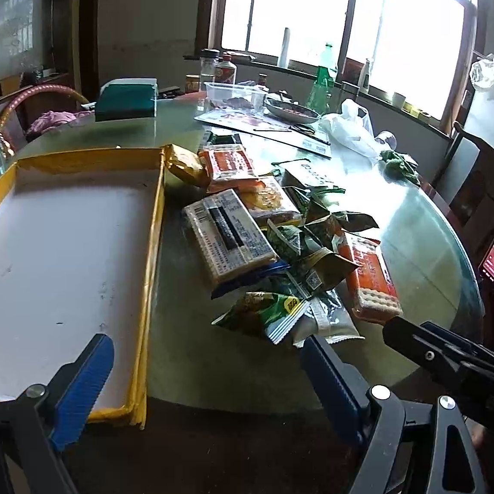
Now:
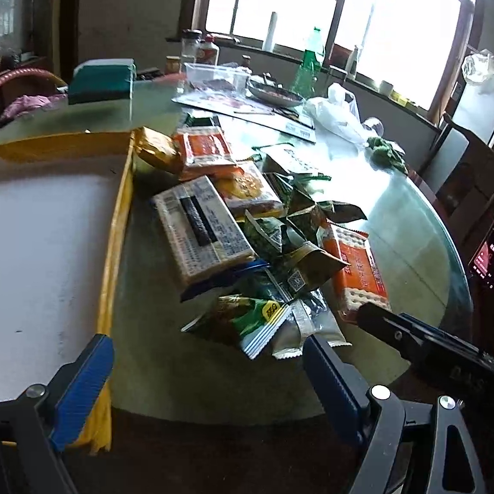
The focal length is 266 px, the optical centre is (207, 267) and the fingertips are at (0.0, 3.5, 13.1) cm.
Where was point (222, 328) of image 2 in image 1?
[248, 321]
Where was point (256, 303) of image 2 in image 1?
[278, 297]
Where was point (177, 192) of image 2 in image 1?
[206, 203]
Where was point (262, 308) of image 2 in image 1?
[284, 301]
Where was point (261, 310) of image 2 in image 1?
[283, 304]
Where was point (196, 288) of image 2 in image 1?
[225, 287]
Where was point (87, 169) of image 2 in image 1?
[119, 182]
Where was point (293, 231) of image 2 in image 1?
[311, 239]
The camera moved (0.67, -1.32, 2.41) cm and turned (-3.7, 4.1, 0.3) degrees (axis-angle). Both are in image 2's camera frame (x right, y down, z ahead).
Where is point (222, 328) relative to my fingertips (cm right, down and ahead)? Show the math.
In image 1: (248, 321)
Lens distortion: small
Without the rotation = (248, 321) rotated by (3.7, -4.1, -0.3) degrees = (229, 303)
Parallax in y = 303 − 328 = -25 px
Pixels from centre = 303 − 267 = 36 px
Depth = (focal length × move down − pixels from centre × move ahead) ÷ parallax = (266 × (-1.32) − 36 × 2.41) ÷ (-25) = (-351.12 − 86.76) ÷ (-25) = -437.88 ÷ (-25) = 17.5 cm
Right of the camera = (x − centre x) × depth ÷ focal length = (222 − 207) × 17.5 ÷ 266 = 1.0 cm
Down from the camera = (y − centre y) × depth ÷ focal length = (328 − 267) × 17.5 ÷ 266 = 4.0 cm
Offset = (right, down, depth) − fingertips = (1.0, 4.0, 17.5) − (0.0, 3.5, 13.1) = (1.0, 0.5, 4.4) cm
If I closed now, would that point be between the fingertips? no
